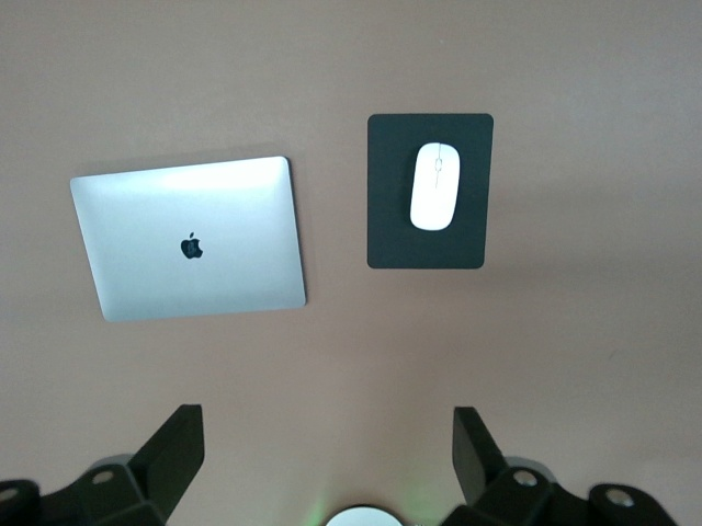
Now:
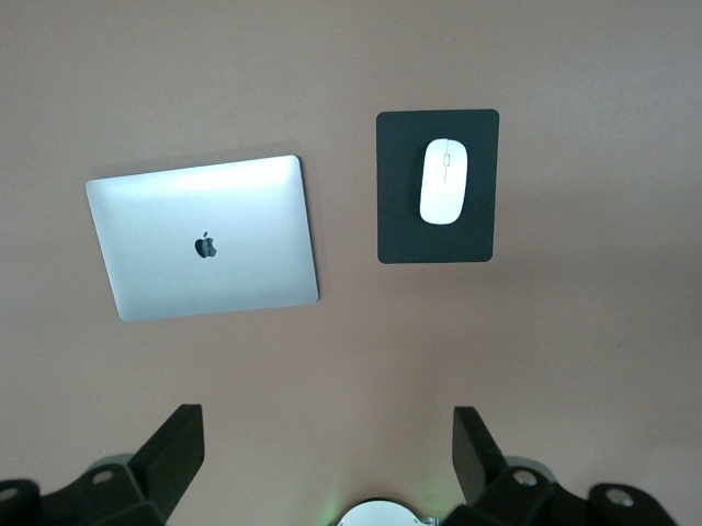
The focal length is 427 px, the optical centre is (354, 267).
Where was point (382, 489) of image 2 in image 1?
[367, 495]
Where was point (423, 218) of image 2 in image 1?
[414, 223]
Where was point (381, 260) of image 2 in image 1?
[370, 265]
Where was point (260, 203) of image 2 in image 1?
[247, 204]
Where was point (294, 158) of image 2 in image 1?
[283, 159]
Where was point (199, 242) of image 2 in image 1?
[184, 243]
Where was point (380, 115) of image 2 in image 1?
[371, 118]
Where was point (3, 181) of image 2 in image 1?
out of view
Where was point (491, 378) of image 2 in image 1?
[481, 387]
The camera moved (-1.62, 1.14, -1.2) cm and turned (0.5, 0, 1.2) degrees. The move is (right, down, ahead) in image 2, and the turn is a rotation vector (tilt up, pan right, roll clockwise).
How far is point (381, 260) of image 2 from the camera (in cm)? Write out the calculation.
Same point in image 1: (370, 265)
Lens distortion: small
Without the rotation = (370, 265) rotated by (-0.5, 0, -1.2) degrees = (370, 268)
Shift in x = 370 - 381 = -11 px
Pixels from centre = 370 - 354 = 16 px
Depth = (focal length · move right - pixels from centre · move ahead) / shift = (427 · (-1.62) - 16 · (-1.2)) / (-11) = (-691.74 - (-19.2)) / (-11) = -672.54 / (-11) = 61.1 cm
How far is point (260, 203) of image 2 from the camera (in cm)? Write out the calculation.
Same point in image 1: (247, 204)
Lens distortion: small
Without the rotation = (247, 204) rotated by (-0.5, 0, -1.2) degrees = (246, 210)
Shift in x = 246 - 260 = -14 px
Pixels from centre = 246 - 354 = -108 px
Depth = (focal length · move right - pixels from centre · move ahead) / shift = (427 · (-1.62) - (-108) · (-1.2)) / (-14) = (-691.74 - 129.6) / (-14) = -821.34 / (-14) = 58.7 cm
